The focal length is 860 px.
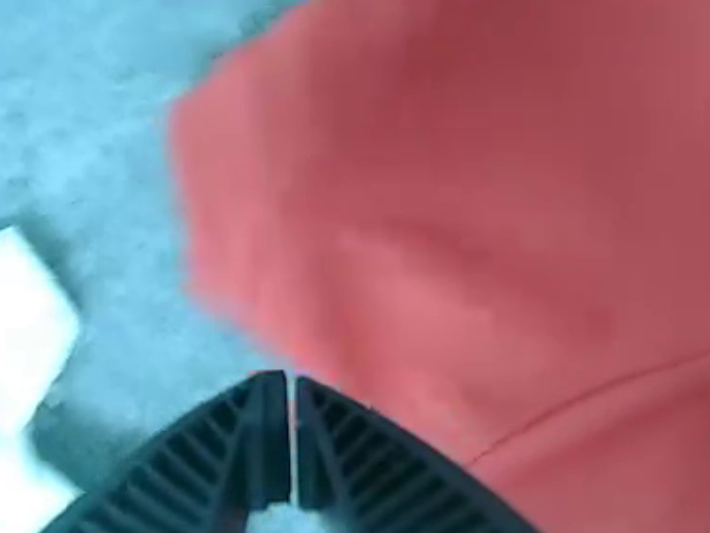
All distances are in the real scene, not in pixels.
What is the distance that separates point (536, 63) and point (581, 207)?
3.9cm

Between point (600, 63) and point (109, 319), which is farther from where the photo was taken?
point (109, 319)

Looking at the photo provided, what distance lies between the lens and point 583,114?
0.719 feet

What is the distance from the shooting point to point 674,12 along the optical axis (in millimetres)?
214

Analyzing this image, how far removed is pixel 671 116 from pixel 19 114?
0.572 ft

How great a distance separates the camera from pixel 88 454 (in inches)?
9.59

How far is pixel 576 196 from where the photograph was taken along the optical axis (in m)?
0.221

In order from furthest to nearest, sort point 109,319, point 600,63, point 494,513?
1. point 109,319
2. point 600,63
3. point 494,513

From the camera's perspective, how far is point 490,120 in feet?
0.728

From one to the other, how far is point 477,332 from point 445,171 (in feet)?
0.143

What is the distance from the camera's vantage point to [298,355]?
234 mm

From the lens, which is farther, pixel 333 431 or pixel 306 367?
pixel 306 367

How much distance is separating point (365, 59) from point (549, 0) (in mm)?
49

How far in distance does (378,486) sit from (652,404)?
0.141 metres

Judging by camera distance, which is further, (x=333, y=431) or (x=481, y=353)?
(x=481, y=353)

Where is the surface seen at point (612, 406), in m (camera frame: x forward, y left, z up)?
(0.225, -0.067, -0.036)

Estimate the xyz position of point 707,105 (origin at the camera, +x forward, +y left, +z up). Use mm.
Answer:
(215, -88, 40)

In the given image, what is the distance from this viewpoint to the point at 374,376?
23.2cm

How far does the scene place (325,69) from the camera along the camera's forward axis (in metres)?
0.226

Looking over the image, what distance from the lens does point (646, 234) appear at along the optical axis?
22.0cm

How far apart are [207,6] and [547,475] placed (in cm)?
15.4

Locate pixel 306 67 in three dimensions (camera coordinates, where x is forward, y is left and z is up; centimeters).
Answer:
(22.7, 1.3, 5.3)

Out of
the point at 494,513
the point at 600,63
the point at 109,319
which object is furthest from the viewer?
the point at 109,319
